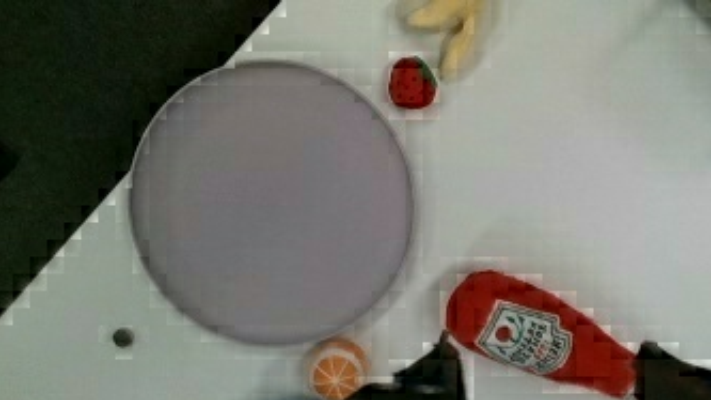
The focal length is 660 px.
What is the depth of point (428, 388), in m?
0.134
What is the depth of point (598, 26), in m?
0.574
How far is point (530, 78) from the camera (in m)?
0.570
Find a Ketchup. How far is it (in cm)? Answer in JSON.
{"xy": [513, 324], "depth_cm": 53.1}
